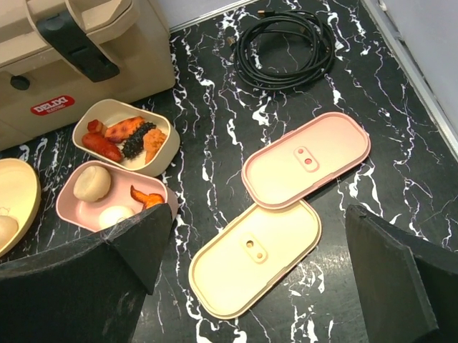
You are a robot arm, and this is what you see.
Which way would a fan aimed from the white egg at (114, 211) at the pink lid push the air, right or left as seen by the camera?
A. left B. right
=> B.
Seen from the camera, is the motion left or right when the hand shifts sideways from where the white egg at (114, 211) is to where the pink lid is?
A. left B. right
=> B.
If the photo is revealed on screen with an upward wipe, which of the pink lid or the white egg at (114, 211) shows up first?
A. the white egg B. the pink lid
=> A.
